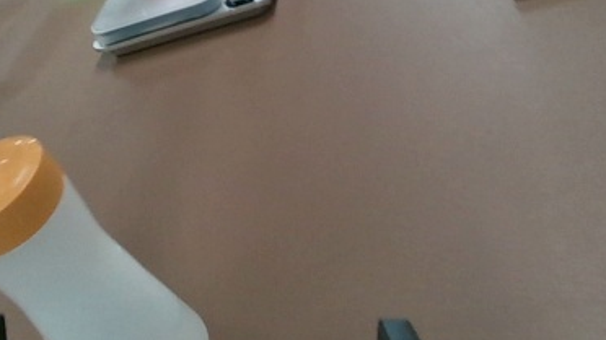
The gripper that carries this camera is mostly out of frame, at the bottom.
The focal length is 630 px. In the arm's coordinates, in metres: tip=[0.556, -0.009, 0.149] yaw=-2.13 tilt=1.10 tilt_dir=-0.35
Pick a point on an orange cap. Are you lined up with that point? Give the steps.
Orange cap: at (0, 192)
Spot straight below the gripper: below the image
Gap right in the image ~ -0.078 m
Gap up in the image ~ 0.072 m
Image right, in the arm's axes = (cos(yaw), sin(yaw)) = (cos(-2.13), sin(-2.13)) = (-0.531, -0.848)
Image up, in the arm's axes = (-sin(yaw), cos(yaw)) = (0.848, -0.531)
Move = gap right * image right + gap up * image up = -0.078 * (-0.531, -0.848) + 0.072 * (0.848, -0.531) = (0.102, 0.028) m
Target = tip + move = (0.556, -0.009) + (0.102, 0.028) = (0.658, 0.019) m
Distance to move = sqrt(0.102**2 + 0.028**2) = 0.106 m
Lined up (within 0.02 m)? 0.106 >= 0.02, so no
